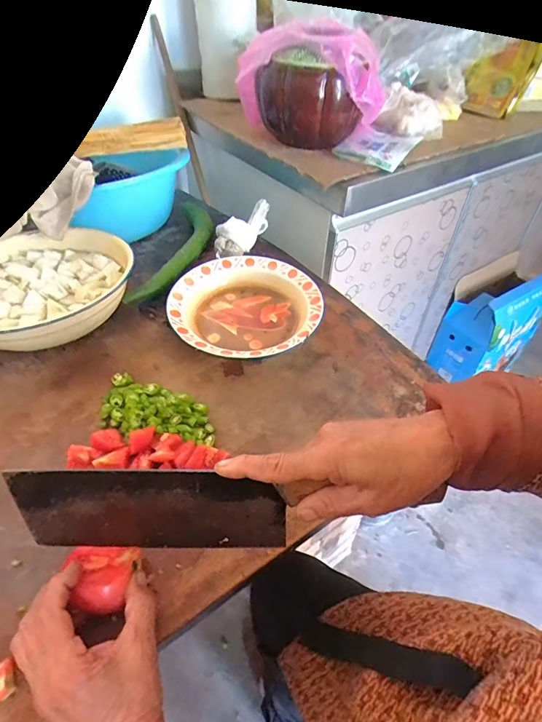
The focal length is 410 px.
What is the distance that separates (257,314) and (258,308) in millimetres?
13

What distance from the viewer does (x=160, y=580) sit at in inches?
14.16

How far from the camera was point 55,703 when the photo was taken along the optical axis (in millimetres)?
260

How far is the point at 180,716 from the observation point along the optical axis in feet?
2.49

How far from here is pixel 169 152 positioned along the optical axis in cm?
75.3

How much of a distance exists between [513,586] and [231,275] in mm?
943

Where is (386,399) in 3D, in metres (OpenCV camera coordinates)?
(0.144, 0.048, 0.506)

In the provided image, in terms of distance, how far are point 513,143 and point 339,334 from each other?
1.847 feet

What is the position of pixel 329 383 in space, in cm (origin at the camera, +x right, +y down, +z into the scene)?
(7.5, 2.8, 51.9)

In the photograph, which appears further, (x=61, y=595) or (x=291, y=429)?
(x=291, y=429)

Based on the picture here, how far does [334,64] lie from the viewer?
59.0 centimetres

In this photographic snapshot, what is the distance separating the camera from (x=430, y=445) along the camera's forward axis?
25.9 centimetres

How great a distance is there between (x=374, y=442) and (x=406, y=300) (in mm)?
804

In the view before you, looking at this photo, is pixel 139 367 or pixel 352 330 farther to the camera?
pixel 352 330

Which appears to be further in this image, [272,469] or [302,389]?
[302,389]

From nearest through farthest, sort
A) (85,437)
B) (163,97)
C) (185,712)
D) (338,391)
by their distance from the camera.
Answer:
(85,437) → (338,391) → (185,712) → (163,97)

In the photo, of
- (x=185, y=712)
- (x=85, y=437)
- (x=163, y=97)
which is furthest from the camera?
(x=163, y=97)

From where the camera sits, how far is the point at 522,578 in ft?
3.07

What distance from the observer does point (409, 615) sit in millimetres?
461

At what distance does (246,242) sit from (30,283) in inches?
13.20

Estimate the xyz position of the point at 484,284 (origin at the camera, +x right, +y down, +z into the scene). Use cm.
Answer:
(64.1, -22.9, 122.2)

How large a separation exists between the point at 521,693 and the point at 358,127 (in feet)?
2.46

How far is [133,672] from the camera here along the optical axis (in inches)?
10.98
